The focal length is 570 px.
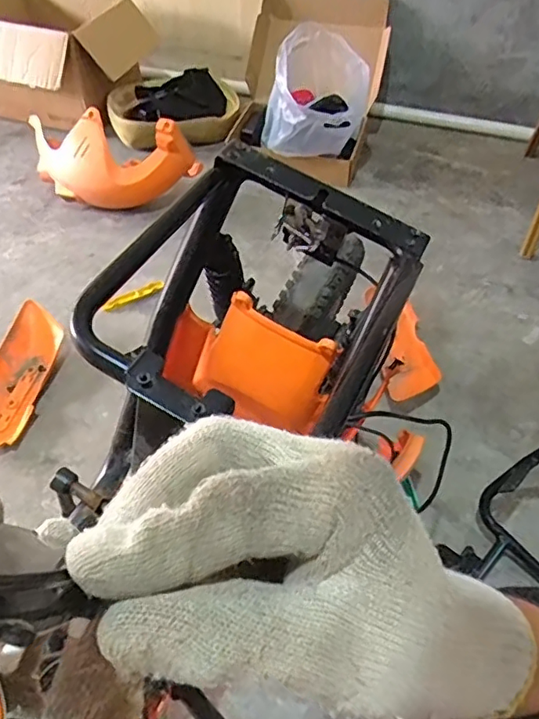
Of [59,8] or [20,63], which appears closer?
[20,63]

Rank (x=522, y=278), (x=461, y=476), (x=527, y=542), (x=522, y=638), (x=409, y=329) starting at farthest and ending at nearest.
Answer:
1. (x=522, y=278)
2. (x=409, y=329)
3. (x=461, y=476)
4. (x=527, y=542)
5. (x=522, y=638)

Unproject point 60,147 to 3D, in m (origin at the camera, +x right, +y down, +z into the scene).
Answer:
(-0.523, -0.531, 1.432)

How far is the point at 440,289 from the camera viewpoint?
132.4cm

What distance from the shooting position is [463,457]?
3.464 ft

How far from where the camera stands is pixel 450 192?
5.455 ft

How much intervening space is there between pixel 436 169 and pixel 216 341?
132.8 centimetres

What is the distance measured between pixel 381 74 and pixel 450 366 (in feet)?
3.137

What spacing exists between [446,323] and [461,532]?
48.7cm

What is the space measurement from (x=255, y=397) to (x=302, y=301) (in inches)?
6.95

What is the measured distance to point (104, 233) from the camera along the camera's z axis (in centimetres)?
149.5

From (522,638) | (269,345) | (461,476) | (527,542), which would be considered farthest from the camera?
(461,476)

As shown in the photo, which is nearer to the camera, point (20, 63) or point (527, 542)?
point (527, 542)

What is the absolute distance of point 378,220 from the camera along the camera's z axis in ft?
1.671

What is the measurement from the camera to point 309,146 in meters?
1.509

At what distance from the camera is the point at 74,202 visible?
151.4cm

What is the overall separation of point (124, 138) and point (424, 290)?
1.001 m

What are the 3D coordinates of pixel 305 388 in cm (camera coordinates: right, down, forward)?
(4.1, 3.2, 63.9)

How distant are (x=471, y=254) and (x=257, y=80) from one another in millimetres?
853

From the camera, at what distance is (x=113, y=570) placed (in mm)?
152

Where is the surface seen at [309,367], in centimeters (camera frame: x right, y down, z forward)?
(4.4, 0.9, 62.0)

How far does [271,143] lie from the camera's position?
1592 millimetres
